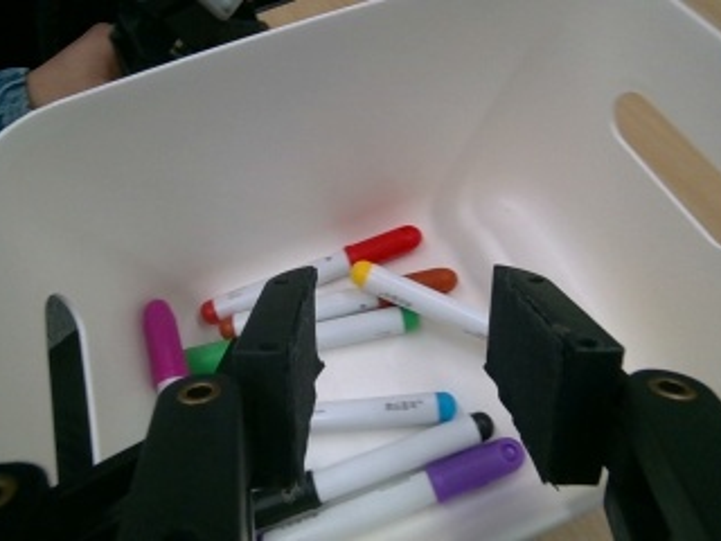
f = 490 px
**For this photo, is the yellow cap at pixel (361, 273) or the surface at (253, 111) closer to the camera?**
That's the surface at (253, 111).

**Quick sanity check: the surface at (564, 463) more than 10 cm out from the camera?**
nope

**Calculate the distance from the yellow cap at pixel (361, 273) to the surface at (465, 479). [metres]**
About 0.113 m, straight-line.

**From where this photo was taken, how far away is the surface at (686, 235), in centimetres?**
Its depth is about 20.5 cm.

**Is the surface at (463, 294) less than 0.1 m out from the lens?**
nope

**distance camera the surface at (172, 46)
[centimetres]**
About 28.8 cm from the camera.

